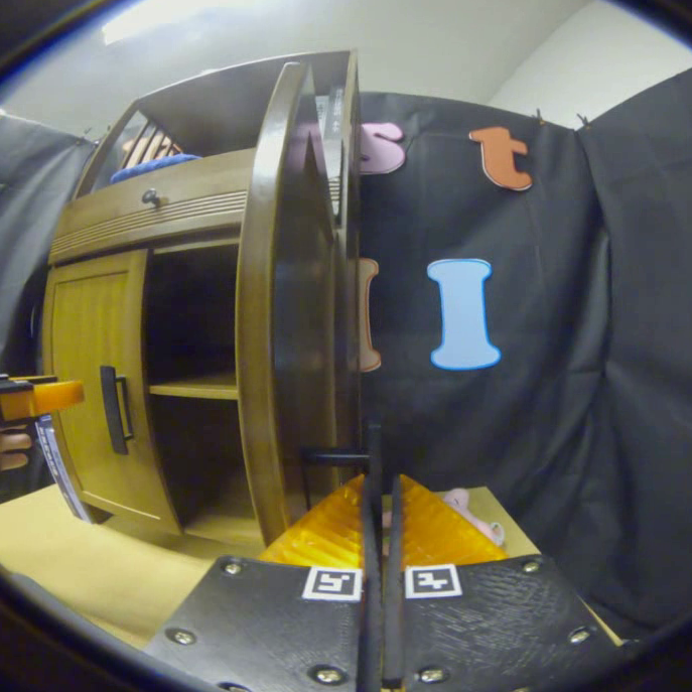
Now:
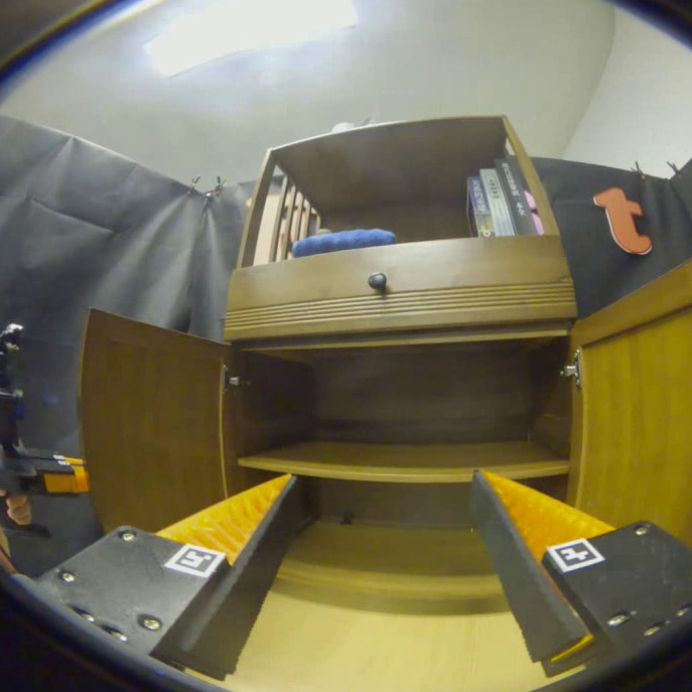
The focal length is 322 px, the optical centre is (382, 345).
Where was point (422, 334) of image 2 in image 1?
[176, 241]
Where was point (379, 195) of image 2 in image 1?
[237, 129]
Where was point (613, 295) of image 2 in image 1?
[476, 225]
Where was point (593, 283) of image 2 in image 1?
[451, 210]
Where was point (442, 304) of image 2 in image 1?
[195, 211]
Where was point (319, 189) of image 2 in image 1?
[178, 129]
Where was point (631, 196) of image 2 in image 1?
[518, 137]
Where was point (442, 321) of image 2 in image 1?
[190, 226]
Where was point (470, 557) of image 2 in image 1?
hidden
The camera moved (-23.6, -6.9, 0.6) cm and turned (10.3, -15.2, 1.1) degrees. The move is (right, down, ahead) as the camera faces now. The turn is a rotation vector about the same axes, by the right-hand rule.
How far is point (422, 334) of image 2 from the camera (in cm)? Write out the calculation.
Match in image 1: (176, 241)
Lens distortion: too large to triangulate
Depth by eye ~ 44.1 cm
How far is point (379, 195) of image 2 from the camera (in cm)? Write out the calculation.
Match in image 1: (237, 129)
Lens distortion: too large to triangulate
Depth by eye ~ 93.2 cm
